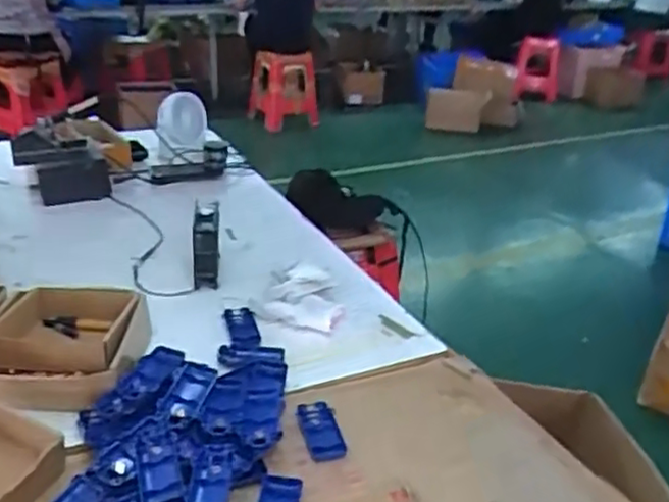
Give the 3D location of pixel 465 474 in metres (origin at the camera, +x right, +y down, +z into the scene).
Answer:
(0.154, 0.264, 0.824)

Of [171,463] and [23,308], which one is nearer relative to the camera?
[171,463]

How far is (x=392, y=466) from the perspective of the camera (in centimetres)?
83.4

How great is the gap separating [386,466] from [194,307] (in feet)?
1.40

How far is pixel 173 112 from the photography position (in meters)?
1.71

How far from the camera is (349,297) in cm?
117.4

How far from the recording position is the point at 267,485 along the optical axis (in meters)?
0.79

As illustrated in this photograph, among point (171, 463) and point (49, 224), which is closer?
point (171, 463)

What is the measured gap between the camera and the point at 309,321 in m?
1.09

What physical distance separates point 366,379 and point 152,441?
319mm

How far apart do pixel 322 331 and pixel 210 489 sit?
38.6cm

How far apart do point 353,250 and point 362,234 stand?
51mm

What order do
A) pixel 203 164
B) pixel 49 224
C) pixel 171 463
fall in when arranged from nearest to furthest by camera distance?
pixel 171 463 < pixel 49 224 < pixel 203 164

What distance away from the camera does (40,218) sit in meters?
1.36

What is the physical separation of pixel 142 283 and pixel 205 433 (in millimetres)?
427

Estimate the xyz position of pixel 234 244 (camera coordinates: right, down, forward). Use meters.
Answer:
(-0.197, -0.013, 1.365)

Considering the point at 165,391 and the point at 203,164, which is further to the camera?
the point at 203,164

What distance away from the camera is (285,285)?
113.9cm

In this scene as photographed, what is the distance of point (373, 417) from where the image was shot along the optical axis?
904 millimetres

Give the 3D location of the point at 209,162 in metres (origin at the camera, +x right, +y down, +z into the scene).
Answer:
(-0.299, -0.211, 1.668)

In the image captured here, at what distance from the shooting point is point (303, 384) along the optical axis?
3.209 ft

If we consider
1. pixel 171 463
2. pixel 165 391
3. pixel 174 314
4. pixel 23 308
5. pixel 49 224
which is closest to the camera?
pixel 171 463

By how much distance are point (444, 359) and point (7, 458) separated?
1.954 ft
